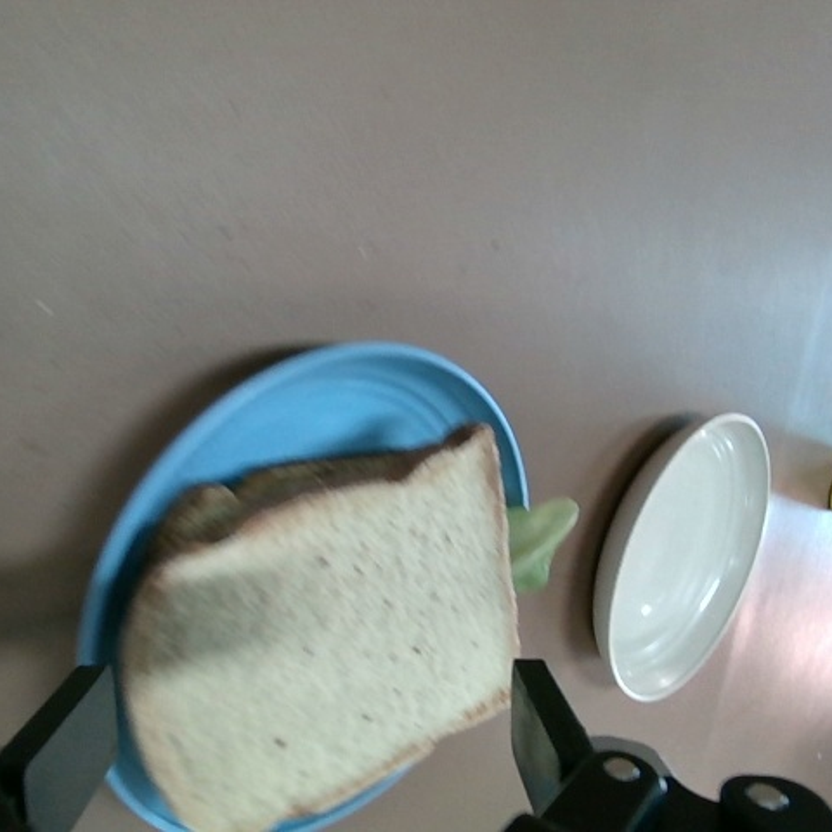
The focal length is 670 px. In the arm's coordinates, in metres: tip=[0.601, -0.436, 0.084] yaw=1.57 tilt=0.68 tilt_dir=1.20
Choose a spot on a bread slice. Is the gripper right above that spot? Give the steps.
Bread slice: pixel (321, 631)
Spot straight below the gripper: (217, 584)
Error right in the picture ≈ 0.033 m
Error up in the picture ≈ -0.028 m
Picture right, in the arm's axes = (cos(yaw), sin(yaw)) = (cos(1.57), sin(1.57)) = (0.001, 1.000)
Picture up, in the arm's axes = (-sin(yaw), cos(yaw)) = (-1.000, 0.001)
Move = error right · picture right + error up · picture up = 0.033 · (0.001, 1.000) + (-0.028) · (-1.000, 0.001) = (0.028, 0.033) m
New position = tip + move = (0.601, -0.436) + (0.028, 0.033) = (0.629, -0.403) m
Distance to move = √(0.028² + 0.033²) = 0.043 m
Lined up (within 0.02 m)? 0.043 ≥ 0.02, so no
